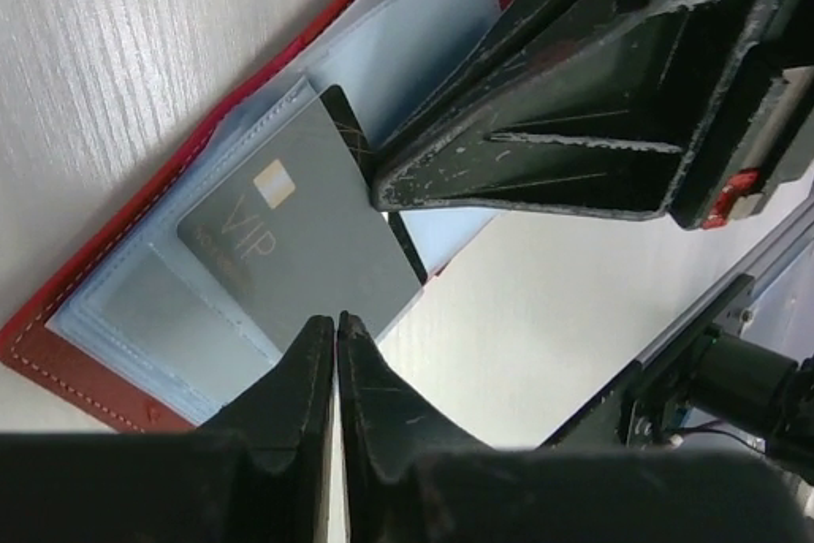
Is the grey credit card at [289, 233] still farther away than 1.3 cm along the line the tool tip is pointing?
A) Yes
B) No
A)
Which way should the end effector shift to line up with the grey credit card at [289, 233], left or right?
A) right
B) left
B)
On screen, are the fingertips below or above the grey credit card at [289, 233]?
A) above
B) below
B)
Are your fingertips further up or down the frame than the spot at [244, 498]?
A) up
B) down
A)
